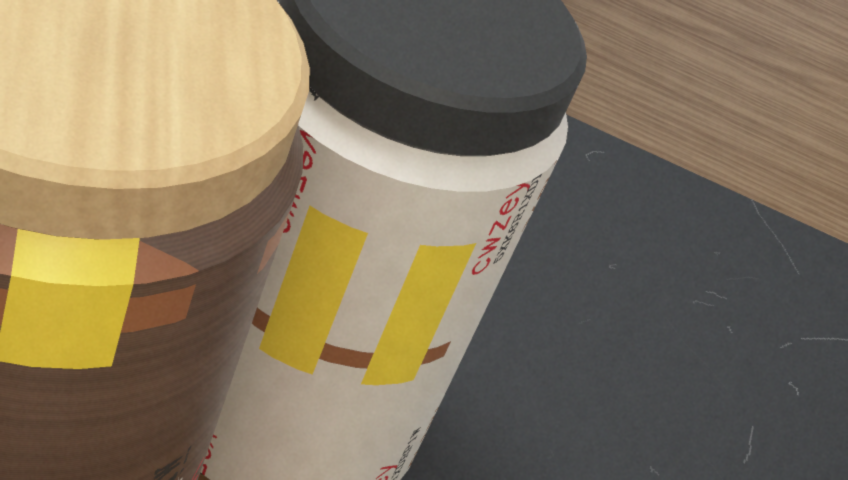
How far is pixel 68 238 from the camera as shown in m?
0.24

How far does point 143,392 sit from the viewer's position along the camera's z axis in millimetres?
271

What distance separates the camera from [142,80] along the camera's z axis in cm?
25.5

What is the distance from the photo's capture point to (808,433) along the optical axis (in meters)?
0.46

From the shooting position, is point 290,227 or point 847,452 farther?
point 847,452

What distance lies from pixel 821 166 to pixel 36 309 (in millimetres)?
1570

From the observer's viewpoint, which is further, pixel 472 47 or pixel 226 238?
pixel 472 47

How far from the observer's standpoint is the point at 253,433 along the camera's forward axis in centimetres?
34.9

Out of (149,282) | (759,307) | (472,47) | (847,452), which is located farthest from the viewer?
(759,307)

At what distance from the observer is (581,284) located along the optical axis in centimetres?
47.3

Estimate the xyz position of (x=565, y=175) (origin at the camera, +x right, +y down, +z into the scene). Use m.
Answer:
(0.047, -0.022, 0.512)

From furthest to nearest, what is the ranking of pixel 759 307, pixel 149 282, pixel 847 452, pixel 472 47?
pixel 759 307
pixel 847 452
pixel 472 47
pixel 149 282

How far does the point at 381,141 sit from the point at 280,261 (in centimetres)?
3.8

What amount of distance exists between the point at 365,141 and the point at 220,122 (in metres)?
0.05

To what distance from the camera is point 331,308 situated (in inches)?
12.61

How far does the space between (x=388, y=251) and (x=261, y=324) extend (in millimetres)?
38

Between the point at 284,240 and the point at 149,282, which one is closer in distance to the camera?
the point at 149,282

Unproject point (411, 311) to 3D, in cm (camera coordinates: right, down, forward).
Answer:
(-0.3, 1.5, 32.2)

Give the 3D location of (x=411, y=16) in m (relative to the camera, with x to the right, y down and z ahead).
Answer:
(-0.002, -0.044, 0.303)

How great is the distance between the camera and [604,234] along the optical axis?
0.49m

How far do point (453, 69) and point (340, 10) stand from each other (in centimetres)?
2.5

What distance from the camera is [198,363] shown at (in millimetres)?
278

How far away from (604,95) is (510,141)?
141.4cm
